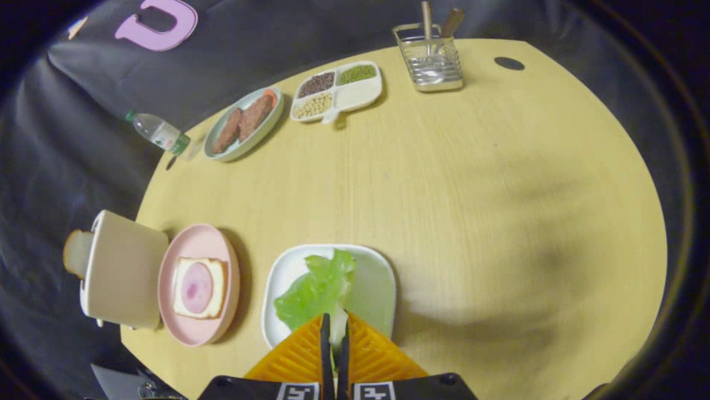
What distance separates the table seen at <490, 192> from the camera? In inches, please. 9.3 inches.
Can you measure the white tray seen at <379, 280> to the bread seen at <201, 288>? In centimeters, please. 25.5 centimeters.
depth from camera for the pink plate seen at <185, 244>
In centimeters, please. 34.4 centimeters.
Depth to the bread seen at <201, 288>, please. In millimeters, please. 277 millimeters.
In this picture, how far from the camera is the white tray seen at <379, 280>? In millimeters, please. 219 millimeters.
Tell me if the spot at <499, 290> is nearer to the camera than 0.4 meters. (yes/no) Yes.
